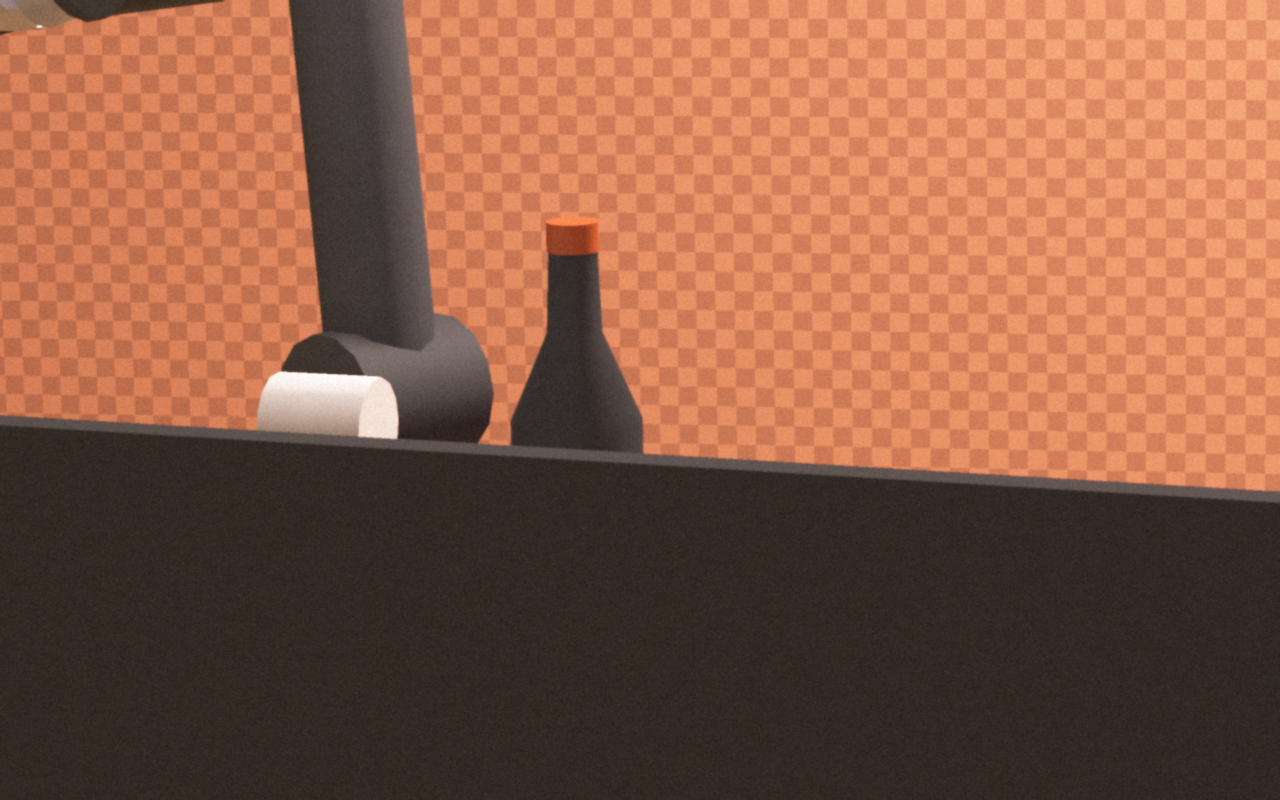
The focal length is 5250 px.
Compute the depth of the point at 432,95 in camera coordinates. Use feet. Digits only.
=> 16.8
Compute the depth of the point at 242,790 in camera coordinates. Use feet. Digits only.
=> 7.4
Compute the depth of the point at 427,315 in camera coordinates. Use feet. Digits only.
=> 10.1
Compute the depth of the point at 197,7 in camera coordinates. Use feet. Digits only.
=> 16.9
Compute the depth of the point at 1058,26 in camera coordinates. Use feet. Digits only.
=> 16.4
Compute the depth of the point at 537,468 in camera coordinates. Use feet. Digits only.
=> 7.1
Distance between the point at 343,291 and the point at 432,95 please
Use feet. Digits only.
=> 6.8
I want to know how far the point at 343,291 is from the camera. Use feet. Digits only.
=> 10.0
